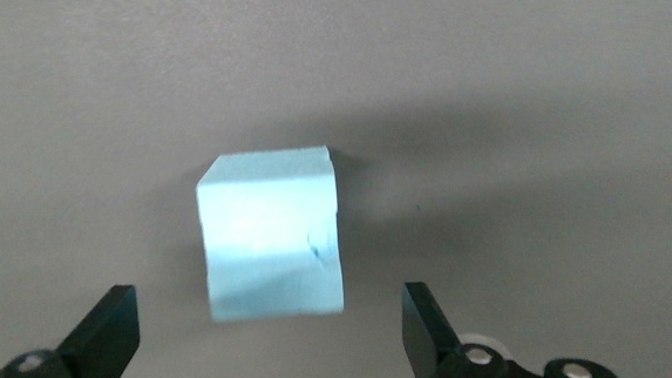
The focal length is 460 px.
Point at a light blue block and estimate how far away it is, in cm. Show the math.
Location: (266, 203)
Edges: (205, 238), (336, 229)
Apparent size = √((336 − 205)² + (238 − 229)²) = 131 px
Physical size ≈ 5.4 cm
Distance = focal length × physical size / apparent size = 460 × 5.4 / 131 = 19.0 cm
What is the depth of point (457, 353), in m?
0.107
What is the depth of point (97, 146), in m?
0.245
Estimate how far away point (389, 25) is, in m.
0.234
